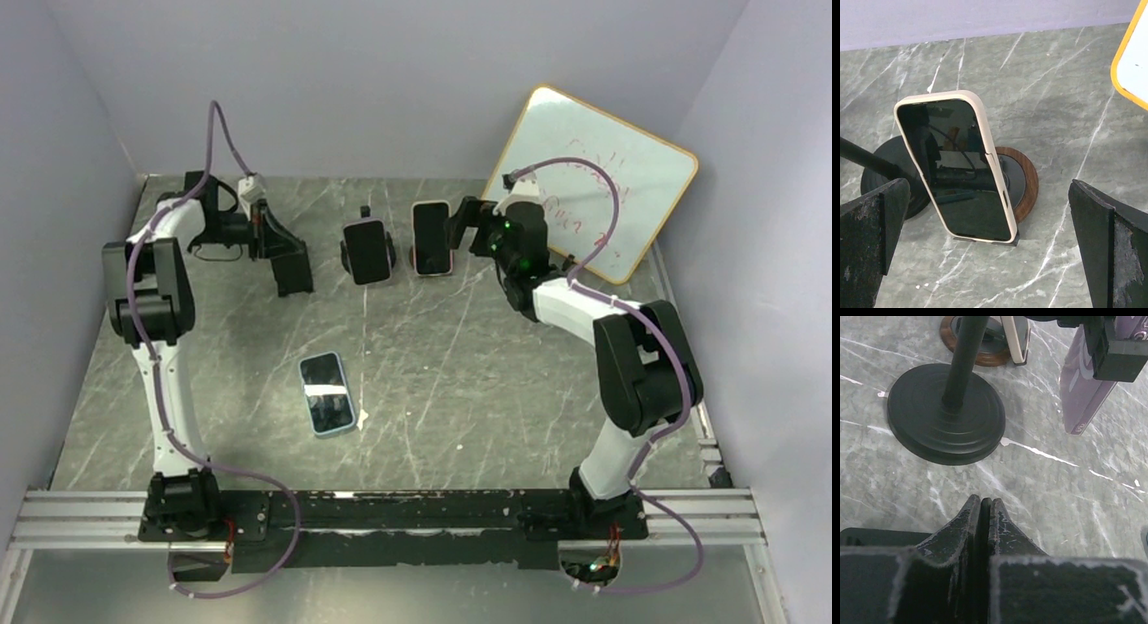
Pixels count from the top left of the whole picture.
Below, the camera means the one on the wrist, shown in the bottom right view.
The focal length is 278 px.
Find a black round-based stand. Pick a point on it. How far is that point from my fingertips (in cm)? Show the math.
Where the fingertips would meet: at (988, 504), depth: about 14.9 cm
Black round-based stand: at (946, 412), depth: about 25.2 cm
Ahead = object depth - fingertip depth = 25.2 - 14.9 = 10.3 cm
Right of the fingertips: about -4.2 cm
Down from the fingertips: about -7.1 cm
Total distance = sqrt(ahead^2 + right^2 + down^2) = sqrt(10.3^2 + (-4.2)^2 + (-7.1)^2) = 13.2 cm
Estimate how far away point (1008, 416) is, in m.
0.297
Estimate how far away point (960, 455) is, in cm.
24.2
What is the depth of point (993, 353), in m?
0.323
